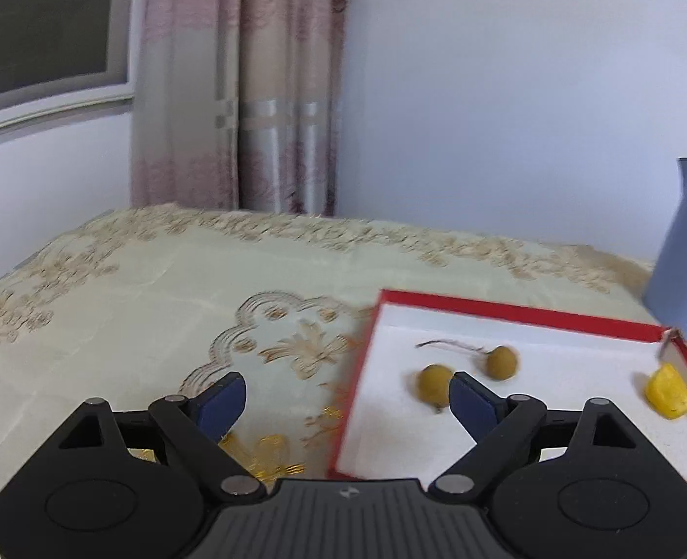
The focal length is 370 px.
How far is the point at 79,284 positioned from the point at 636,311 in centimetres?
70.5

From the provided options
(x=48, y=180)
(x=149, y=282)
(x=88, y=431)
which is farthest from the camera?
(x=48, y=180)

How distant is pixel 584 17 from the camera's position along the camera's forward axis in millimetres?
648

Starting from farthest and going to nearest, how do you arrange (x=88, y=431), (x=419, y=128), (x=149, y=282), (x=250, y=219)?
(x=419, y=128) → (x=250, y=219) → (x=149, y=282) → (x=88, y=431)

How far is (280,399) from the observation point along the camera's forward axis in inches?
9.60

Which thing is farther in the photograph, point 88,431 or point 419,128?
point 419,128

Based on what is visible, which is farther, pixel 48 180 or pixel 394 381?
pixel 48 180

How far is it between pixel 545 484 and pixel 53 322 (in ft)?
1.358

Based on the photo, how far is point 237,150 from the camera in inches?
32.03

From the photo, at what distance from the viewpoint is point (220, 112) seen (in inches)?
29.28

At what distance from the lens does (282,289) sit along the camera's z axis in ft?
1.233

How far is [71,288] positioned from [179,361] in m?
0.218

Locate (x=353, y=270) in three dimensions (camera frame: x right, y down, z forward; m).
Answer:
(0.011, -0.010, 0.413)

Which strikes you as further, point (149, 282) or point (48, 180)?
point (48, 180)

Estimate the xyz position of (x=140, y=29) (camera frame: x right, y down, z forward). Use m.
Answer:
(-0.502, -0.619, 0.641)

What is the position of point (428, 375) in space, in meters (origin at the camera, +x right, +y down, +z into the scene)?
(0.057, 0.064, 0.234)

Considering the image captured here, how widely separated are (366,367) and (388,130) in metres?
1.039

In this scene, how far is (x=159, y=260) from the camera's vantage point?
41.7 centimetres

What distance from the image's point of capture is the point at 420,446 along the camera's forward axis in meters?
0.208

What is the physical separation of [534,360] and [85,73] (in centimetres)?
102.8

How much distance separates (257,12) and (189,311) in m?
0.721

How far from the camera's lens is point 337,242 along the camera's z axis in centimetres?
47.9

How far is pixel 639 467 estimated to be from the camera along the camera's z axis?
49 millimetres
